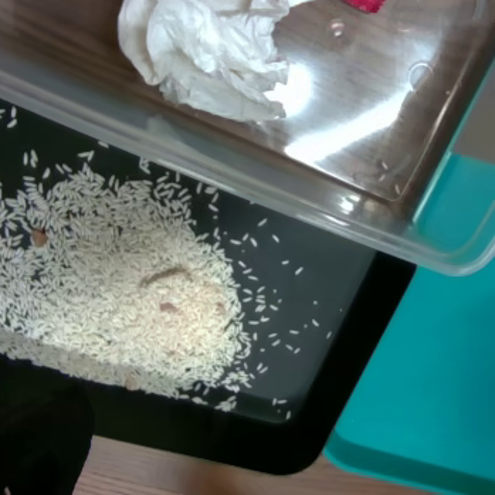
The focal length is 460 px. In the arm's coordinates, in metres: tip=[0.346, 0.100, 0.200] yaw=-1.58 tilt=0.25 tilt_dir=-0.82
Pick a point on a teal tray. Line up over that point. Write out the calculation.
Teal tray: pixel (491, 339)
Where the gripper would land: (254, 204)
Error right in the image ≈ 0.176 m
Error up in the image ≈ -0.110 m
Image right, in the arm's axes = (cos(yaw), sin(yaw)) = (cos(-1.58), sin(-1.58)) = (-0.009, -1.000)
Image up, in the arm's axes = (-sin(yaw), cos(yaw)) = (1.000, -0.009)
Move = error right · image right + error up · image up = 0.176 · (-0.009, -1.000) + (-0.110) · (1.000, -0.009) = (-0.112, -0.175) m
Target = tip + move = (0.346, 0.100) + (-0.112, -0.175) = (0.234, -0.075) m
Length of the move = √((-0.112)² + (-0.175)²) = 0.208 m
Lined up already (within 0.02 m)? 0.208 ≥ 0.02, so no
